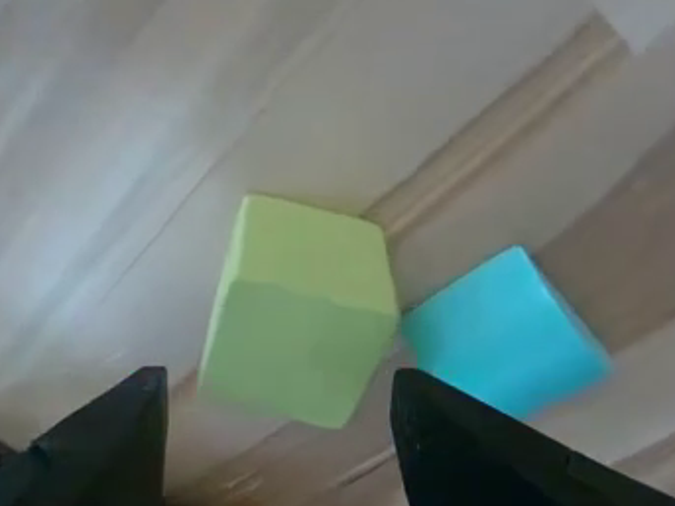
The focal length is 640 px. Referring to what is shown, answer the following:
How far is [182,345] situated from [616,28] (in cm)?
10.3

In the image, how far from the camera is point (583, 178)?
126 mm

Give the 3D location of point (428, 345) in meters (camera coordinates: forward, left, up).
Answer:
(0.138, -0.018, -0.020)

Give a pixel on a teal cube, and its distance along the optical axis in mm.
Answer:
(508, 329), 131 mm

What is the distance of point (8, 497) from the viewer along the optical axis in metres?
0.06

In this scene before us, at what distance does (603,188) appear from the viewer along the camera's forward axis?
5.01 inches

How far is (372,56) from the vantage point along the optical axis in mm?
111

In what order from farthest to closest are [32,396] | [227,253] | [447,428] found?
[32,396]
[227,253]
[447,428]

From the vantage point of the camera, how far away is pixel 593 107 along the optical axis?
0.389 feet

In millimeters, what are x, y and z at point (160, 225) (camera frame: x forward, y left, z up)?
(127, 36, 6)

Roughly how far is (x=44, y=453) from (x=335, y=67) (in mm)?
78

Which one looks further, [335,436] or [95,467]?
[335,436]

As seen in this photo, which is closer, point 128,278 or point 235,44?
point 235,44

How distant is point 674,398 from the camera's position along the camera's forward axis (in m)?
0.16

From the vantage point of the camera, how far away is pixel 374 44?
110 mm

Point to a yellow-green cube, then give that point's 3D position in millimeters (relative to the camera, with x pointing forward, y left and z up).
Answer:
(298,312), at (104, 7, -10)

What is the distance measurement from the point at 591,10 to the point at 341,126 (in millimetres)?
43

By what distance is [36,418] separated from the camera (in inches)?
6.14

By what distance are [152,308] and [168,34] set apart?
0.06m
